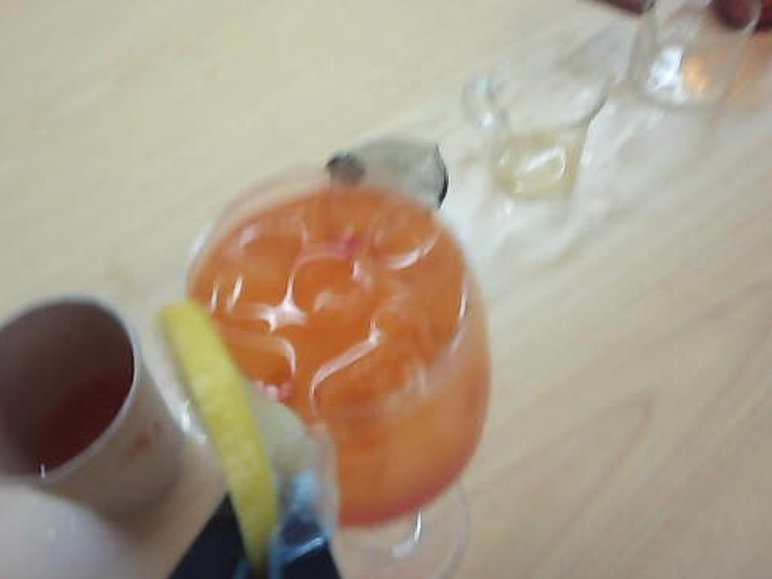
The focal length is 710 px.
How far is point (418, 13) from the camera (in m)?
0.519
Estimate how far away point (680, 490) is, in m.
0.306
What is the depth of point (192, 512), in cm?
32.6
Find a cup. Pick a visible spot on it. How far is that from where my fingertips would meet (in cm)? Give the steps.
Where the fingertips would meet: at (265, 505), depth ≈ 9.5 cm
Cup: at (55, 410), depth ≈ 32.3 cm
Ahead = object depth - fingertip depth = 32.3 - 9.5 = 22.8 cm
Right of the fingertips ≈ -11.7 cm
Down from the fingertips ≈ 4.8 cm
Straight-line distance = sqrt(ahead^2 + right^2 + down^2) = sqrt(22.8^2 + (-11.7)^2 + 4.8^2) = 26.1 cm
